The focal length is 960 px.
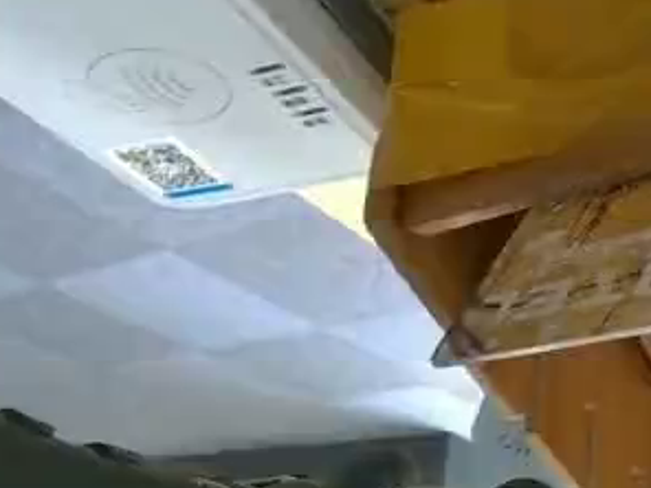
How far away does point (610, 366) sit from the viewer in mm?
233

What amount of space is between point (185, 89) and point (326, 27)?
0.037 metres

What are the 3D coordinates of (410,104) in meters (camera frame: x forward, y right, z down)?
(0.186, 0.017, -0.027)

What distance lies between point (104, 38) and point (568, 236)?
0.382 feet

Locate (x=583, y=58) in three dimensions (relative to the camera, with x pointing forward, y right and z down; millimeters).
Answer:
(163, 45, -33)

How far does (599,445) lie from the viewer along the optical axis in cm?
22.3

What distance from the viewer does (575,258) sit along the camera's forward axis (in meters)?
0.135

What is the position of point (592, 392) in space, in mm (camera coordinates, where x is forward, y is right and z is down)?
(225, 65, 36)

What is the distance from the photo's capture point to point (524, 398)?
0.205 metres

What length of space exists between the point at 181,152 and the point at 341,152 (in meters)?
0.042

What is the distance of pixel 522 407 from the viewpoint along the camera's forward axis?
204mm

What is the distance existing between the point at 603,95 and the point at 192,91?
0.104m

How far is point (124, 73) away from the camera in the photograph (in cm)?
22.5

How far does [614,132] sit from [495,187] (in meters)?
0.024

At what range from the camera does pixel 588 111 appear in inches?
6.13

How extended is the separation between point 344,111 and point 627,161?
3.49 inches

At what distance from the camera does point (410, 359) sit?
283.1 centimetres

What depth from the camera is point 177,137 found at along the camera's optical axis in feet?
0.807
